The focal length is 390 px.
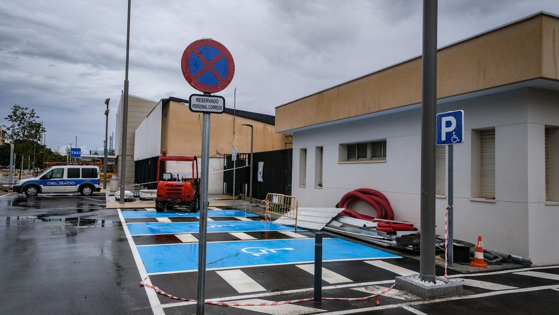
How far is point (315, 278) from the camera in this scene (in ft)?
18.7

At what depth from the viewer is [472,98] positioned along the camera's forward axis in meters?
9.84

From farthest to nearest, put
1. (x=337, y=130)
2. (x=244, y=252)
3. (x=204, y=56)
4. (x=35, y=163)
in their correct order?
(x=35, y=163)
(x=337, y=130)
(x=244, y=252)
(x=204, y=56)

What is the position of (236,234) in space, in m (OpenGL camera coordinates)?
(-1.30, -2.33, -11.76)

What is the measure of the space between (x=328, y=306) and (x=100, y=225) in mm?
10231

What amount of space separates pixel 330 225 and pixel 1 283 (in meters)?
8.86

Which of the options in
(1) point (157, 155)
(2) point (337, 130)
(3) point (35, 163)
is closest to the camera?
(2) point (337, 130)

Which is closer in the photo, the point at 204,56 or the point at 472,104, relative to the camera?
the point at 204,56

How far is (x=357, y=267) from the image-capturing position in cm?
805

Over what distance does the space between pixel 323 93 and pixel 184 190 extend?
7333 millimetres

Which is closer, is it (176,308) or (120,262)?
(176,308)

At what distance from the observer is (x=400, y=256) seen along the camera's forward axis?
30.4 ft

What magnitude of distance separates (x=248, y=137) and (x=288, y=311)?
24.9 meters

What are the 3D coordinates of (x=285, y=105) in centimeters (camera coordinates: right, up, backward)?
(29, 244, -1831)

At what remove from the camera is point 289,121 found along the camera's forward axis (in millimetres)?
17891

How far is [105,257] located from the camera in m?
8.38

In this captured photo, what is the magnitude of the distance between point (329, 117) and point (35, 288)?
10.9 metres

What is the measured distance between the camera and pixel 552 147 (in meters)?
9.11

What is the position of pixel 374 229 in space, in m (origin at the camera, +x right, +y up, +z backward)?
(2.67, -2.01, -10.98)

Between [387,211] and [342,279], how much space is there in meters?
5.42

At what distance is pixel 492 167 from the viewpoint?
30.9 ft

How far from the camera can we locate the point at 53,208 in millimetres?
17938

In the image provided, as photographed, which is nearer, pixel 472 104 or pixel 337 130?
pixel 472 104
